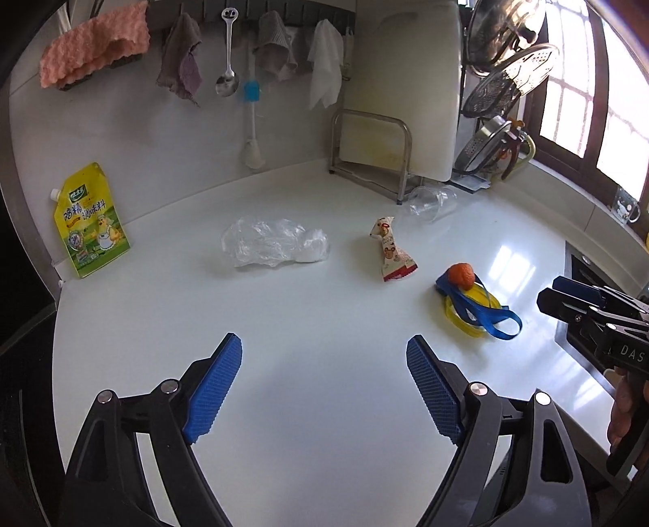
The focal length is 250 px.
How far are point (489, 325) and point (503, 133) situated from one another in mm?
404

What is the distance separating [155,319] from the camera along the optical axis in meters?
0.25

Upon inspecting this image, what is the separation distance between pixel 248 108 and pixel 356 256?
13.75 inches

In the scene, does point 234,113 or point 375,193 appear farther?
point 375,193

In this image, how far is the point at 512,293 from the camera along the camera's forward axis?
0.29 meters

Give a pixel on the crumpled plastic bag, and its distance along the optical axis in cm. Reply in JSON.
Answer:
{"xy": [272, 242], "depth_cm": 30.4}

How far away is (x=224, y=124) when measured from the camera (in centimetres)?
37.7

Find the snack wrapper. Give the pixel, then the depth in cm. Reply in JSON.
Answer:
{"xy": [392, 253], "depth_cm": 29.8}

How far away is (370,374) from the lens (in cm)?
21.3

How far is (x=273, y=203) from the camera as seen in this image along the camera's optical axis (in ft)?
1.51

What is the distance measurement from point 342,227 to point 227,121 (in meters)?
0.30

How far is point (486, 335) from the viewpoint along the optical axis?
24.1 centimetres

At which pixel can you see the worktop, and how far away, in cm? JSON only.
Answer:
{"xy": [325, 324], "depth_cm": 25.6}

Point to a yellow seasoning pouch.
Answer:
(91, 221)

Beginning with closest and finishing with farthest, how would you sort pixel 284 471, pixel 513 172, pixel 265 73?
1. pixel 284 471
2. pixel 265 73
3. pixel 513 172

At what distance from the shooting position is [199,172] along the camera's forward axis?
1.320 ft

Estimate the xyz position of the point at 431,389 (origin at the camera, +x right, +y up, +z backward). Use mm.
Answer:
(42, -47, -84)

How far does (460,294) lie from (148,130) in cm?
52.5

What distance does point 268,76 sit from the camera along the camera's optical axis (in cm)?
36.0

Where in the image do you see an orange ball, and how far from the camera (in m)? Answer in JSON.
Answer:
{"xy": [462, 276], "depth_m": 0.265}

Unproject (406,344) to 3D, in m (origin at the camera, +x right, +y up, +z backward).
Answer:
(0.084, -0.075, -0.238)

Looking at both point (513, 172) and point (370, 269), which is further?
point (513, 172)

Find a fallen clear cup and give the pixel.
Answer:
(432, 201)
